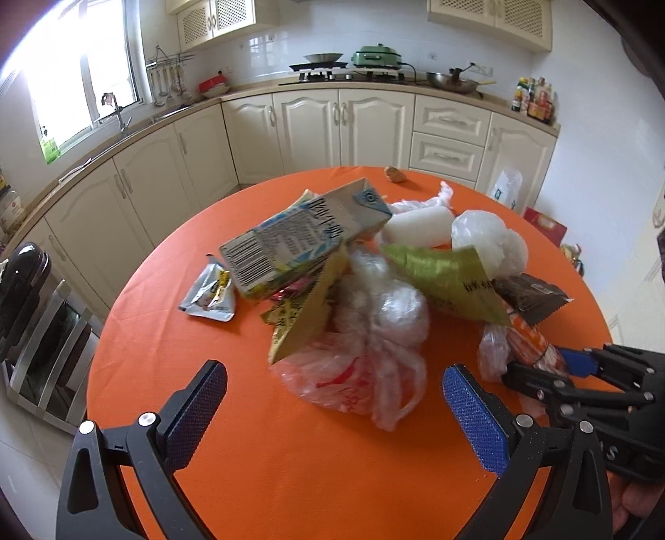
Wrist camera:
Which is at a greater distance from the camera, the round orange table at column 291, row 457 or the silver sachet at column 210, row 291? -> silver sachet
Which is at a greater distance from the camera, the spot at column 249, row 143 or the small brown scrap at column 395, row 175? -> spot at column 249, row 143
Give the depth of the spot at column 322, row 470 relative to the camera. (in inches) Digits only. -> 6.4
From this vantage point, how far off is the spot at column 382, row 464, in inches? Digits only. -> 6.4
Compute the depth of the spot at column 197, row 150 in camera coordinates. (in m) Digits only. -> 1.354
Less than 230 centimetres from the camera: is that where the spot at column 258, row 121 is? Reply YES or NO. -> YES
